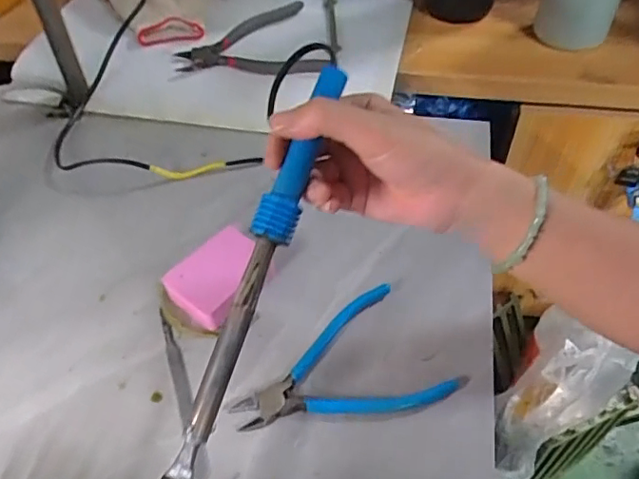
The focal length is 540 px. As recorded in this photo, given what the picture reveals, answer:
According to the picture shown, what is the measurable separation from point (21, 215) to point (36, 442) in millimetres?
234

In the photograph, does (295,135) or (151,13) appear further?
(151,13)

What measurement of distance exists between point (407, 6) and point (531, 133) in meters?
0.246

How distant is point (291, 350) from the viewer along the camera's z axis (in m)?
0.407

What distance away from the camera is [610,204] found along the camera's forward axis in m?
0.672

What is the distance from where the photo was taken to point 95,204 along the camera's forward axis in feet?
1.687

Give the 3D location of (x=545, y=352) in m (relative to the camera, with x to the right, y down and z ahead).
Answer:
(0.350, 0.175, 0.820)

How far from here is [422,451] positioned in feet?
1.150

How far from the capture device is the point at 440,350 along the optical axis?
1.309 ft

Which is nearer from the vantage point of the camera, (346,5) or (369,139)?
(369,139)

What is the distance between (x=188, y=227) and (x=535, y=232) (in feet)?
0.988

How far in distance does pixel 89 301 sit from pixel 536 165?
0.511 meters

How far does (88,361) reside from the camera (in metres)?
0.412

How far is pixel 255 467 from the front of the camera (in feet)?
1.142

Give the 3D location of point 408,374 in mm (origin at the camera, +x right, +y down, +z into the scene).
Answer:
(65, 98, 386)

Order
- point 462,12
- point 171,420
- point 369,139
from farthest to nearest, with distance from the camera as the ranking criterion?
point 462,12 → point 171,420 → point 369,139

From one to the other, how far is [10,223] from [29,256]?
49 millimetres

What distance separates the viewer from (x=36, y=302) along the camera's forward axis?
1.485 ft

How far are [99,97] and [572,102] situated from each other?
0.535 m

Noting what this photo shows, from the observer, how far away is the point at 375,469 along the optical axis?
0.345 m

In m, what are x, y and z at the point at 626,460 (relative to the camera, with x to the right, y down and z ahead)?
(0.605, 0.436, 1.032)

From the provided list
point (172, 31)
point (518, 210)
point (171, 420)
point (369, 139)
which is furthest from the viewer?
point (172, 31)

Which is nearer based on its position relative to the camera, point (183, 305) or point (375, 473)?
point (375, 473)
